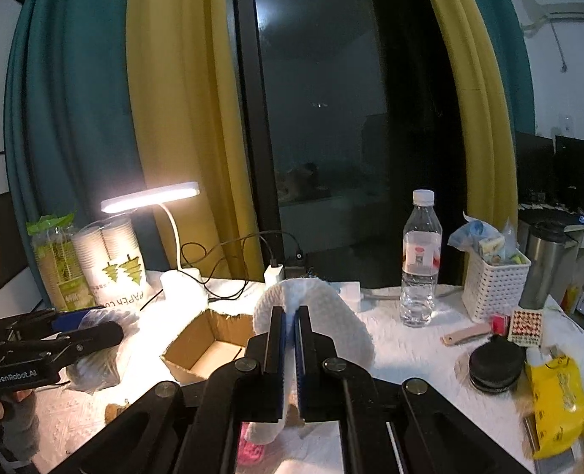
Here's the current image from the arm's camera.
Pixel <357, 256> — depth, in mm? Measured from the camera, pixel <357, 256> is 959 mm away.
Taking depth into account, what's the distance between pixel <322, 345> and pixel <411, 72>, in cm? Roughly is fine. Pixel <411, 72> lies at a distance from pixel <322, 345> of about 104 cm.
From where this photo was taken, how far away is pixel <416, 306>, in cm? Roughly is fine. The camera sees pixel <416, 306> at a depth of 38 cm.
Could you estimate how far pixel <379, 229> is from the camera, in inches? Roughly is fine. Relative to the camera, pixel <379, 229> sits at a depth of 36 in.
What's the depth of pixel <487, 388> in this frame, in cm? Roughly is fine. In this image, the depth of pixel <487, 388> is roughly 22 cm.
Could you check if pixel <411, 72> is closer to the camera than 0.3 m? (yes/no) no
